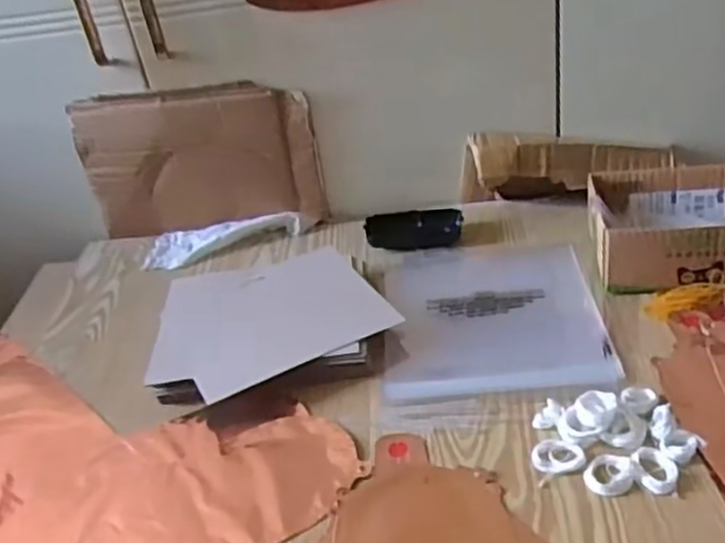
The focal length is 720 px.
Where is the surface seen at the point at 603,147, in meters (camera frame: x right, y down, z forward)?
(0.284, -0.146, 0.835)

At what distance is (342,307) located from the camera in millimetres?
709

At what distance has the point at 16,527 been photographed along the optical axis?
56.7cm

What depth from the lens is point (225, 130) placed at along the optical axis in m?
0.850

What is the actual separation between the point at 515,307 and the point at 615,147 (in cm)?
27.0

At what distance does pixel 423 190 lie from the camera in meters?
0.894

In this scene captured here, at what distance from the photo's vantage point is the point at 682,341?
0.611m

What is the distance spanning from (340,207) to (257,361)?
30.5cm

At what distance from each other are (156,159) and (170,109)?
0.242 ft

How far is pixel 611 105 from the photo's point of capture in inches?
33.58

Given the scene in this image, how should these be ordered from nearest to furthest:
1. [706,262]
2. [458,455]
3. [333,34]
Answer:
1. [458,455]
2. [706,262]
3. [333,34]

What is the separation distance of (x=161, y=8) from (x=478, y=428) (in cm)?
56.2

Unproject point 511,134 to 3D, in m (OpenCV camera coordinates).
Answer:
(0.179, -0.163, 0.851)

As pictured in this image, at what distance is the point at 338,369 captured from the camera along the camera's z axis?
65.1cm

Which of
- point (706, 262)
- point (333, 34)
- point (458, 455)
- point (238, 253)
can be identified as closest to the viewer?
point (458, 455)

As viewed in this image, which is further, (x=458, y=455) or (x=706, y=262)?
(x=706, y=262)

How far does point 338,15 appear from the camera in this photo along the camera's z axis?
788mm

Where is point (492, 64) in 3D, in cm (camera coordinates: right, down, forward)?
(15.1, -24.2, 83.1)

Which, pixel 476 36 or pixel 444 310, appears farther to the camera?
pixel 476 36

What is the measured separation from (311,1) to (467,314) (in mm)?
379

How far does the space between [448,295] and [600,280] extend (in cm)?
15.4

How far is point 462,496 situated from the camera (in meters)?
0.521

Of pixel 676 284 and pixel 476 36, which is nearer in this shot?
pixel 676 284
